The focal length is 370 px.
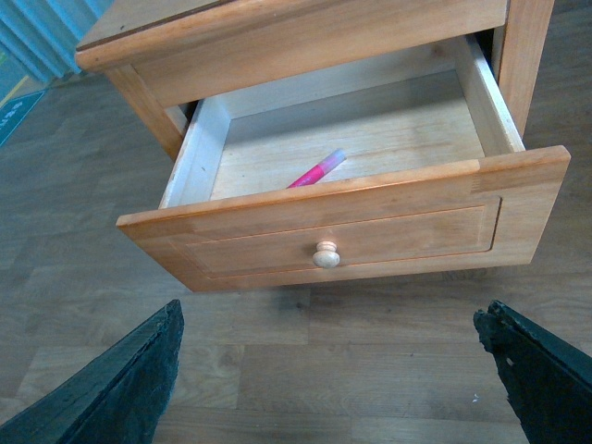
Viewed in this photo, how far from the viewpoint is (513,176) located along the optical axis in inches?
10.05

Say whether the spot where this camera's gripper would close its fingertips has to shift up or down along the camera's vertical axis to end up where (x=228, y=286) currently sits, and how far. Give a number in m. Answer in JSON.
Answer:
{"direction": "down", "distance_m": 0.047}

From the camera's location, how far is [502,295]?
590 millimetres

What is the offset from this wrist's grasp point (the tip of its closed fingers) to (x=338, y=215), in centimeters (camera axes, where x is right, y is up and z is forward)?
(2.6, 3.2, 20.4)

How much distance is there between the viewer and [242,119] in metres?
0.57

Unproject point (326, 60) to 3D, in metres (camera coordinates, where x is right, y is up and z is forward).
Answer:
(0.030, 0.169, 0.374)

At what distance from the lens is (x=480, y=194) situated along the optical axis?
0.27 metres

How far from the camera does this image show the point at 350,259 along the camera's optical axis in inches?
14.12

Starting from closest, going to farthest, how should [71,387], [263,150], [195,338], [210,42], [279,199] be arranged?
[71,387], [279,199], [210,42], [263,150], [195,338]

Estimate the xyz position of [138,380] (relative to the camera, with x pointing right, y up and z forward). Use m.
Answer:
(-0.033, -0.032, 0.076)

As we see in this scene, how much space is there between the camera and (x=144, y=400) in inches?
3.13

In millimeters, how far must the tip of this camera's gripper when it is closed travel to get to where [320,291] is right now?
605

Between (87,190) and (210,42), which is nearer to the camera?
(210,42)

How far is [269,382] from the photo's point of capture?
0.63 meters

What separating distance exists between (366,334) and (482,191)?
0.41 m

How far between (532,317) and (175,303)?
0.62m

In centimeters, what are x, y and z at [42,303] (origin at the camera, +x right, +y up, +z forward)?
(-64.6, -19.6, 92.3)

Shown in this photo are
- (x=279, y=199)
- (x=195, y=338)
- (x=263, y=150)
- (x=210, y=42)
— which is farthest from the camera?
(x=195, y=338)

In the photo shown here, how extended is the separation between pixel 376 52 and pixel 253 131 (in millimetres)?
233

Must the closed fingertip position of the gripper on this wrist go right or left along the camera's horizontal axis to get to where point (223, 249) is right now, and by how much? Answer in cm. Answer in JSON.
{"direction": "left", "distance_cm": 8.0}

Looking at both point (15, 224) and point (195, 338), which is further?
point (15, 224)

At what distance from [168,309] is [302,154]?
1.349 ft

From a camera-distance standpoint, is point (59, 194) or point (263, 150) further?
point (59, 194)

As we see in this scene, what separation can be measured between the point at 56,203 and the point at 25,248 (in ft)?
0.55

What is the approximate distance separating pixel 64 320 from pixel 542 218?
975mm

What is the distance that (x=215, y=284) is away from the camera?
426 mm

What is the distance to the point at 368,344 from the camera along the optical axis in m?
0.61
